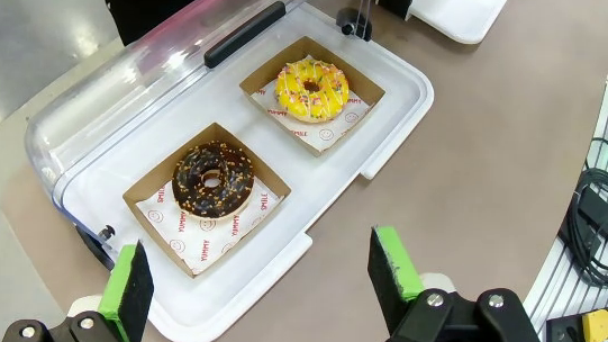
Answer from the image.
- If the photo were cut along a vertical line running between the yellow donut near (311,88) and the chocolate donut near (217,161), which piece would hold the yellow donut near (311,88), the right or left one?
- right
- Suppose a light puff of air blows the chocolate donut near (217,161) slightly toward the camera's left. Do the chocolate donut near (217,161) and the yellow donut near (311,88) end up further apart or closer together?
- further apart
